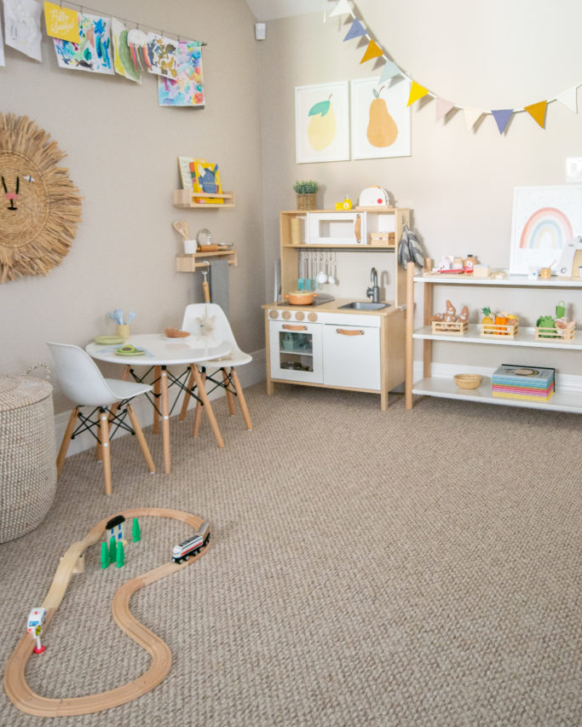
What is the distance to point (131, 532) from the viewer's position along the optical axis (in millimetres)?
2749

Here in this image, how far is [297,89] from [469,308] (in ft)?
6.27

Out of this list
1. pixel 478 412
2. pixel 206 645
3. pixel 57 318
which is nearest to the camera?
pixel 206 645

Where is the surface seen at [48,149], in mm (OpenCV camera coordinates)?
(-1185, -1047, 3353)

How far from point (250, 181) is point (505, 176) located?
1737mm

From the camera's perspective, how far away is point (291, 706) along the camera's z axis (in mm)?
1809

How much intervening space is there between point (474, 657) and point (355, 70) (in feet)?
12.2

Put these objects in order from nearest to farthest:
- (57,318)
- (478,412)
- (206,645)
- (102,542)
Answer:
(206,645), (102,542), (57,318), (478,412)

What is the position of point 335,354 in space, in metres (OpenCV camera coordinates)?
(0.28, -0.06, 4.42)

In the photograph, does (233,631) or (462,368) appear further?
(462,368)

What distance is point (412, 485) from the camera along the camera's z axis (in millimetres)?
3182

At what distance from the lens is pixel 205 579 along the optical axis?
242 cm

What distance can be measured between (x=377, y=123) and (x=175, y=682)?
3632 mm

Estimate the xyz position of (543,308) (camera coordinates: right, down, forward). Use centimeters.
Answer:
(151, -33, 420)

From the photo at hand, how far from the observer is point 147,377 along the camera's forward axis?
414 centimetres

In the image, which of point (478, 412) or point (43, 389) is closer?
point (43, 389)

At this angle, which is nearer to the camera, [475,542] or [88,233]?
[475,542]

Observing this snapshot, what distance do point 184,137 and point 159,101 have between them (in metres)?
0.29

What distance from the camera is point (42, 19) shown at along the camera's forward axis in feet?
10.6

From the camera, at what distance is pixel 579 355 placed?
13.6 feet

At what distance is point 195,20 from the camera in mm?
4233

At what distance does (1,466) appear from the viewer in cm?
258

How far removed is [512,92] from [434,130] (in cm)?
50
